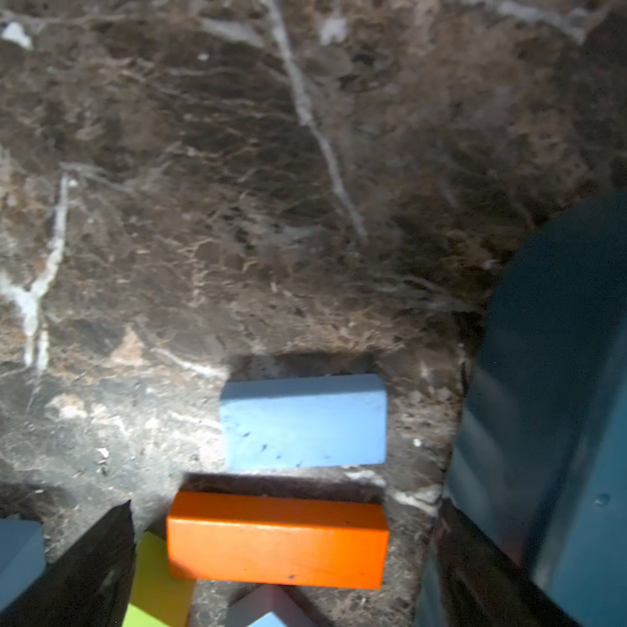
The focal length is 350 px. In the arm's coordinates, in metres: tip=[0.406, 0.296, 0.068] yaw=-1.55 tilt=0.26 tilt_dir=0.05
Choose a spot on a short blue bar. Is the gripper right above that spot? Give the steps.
Short blue bar: pixel (303, 423)
Spot straight below the gripper: (284, 447)
Offset right in the picture ≈ 0.007 m
Offset up in the picture ≈ 0.009 m
Picture right, in the arm's axes = (cos(yaw), sin(yaw)) = (cos(-1.55), sin(-1.55)) = (0.021, -1.000)
Picture up, in the arm's axes = (-sin(yaw), cos(yaw)) = (1.000, 0.021)
Move = offset right * picture right + offset up * picture up = 0.007 * (0.021, -1.000) + 0.009 * (1.000, 0.021) = (0.009, -0.007) m
Goal = tip + move = (0.406, 0.296) + (0.009, -0.007) = (0.415, 0.289) m
Distance to move = sqrt(0.009^2 + (-0.007)^2) = 0.011 m
Lined up (within 0.02 m)? 0.011 < 0.02, so yes
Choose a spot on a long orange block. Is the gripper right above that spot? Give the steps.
Long orange block: pixel (276, 540)
Spot straight below the gripper: (284, 447)
Offset right in the picture ≈ -0.003 m
Offset up in the picture ≈ -0.040 m
Picture right, in the arm's axes = (cos(yaw), sin(yaw)) = (cos(-1.55), sin(-1.55)) = (0.021, -1.000)
Picture up, in the arm's axes = (-sin(yaw), cos(yaw)) = (1.000, 0.021)
Move = offset right * picture right + offset up * picture up = -0.003 * (0.021, -1.000) + (-0.040) * (1.000, 0.021) = (-0.040, 0.002) m
Goal = tip + move = (0.406, 0.296) + (-0.040, 0.002) = (0.366, 0.298) m
Distance to move = sqrt((-0.040)^2 + 0.002^2) = 0.040 m
Lined up (within 0.02 m)? 0.040 >= 0.02, so no
